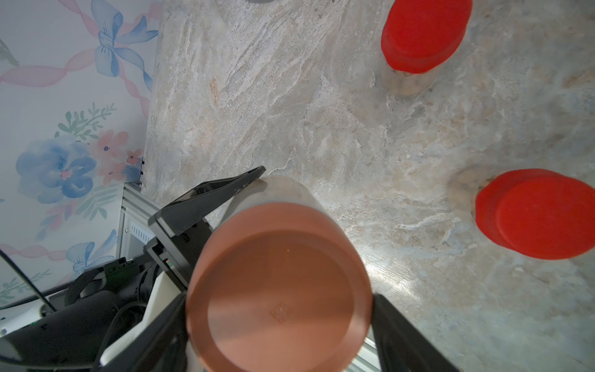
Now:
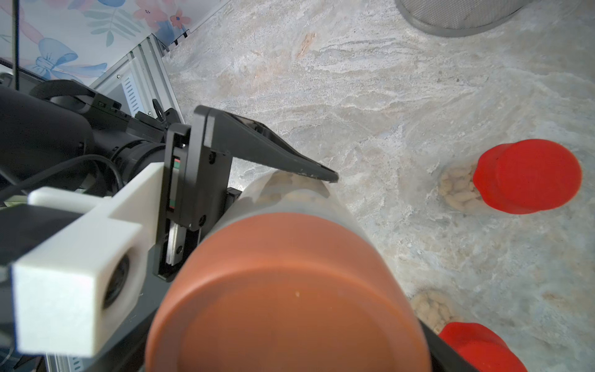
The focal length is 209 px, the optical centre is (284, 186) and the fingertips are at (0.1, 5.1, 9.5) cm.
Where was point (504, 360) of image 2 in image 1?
[544, 187]
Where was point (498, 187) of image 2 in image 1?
[408, 55]
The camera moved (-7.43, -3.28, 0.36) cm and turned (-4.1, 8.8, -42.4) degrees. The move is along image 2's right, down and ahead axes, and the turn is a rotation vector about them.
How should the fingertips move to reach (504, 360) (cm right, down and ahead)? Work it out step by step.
In image 1: (544, 187)
Lens distortion: small
With the camera's turn undone = (544, 187) rotated by (4.1, -8.8, 42.4) degrees = (422, 311)
Disparity in x = 422 - 504 = -82 px
Pixels from centre = 422 - 284 = 138 px
Depth = (focal length * move right - pixels from centre * move ahead) / disparity = (209 * (-7.43) - 138 * 0.36) / (-82) = (-1552.87 - 49.68) / (-82) = -1602.55 / (-82) = 19.5 cm
Right of the camera ≈ 20.6 cm
Down from the camera ≈ 15.1 cm
From the fingertips = (right, down, depth) - fingertips = (20.6, 15.1, 19.5) - (0.1, 5.1, 9.5) = (20.5, 10.0, 10.0) cm
Between the fingers? no
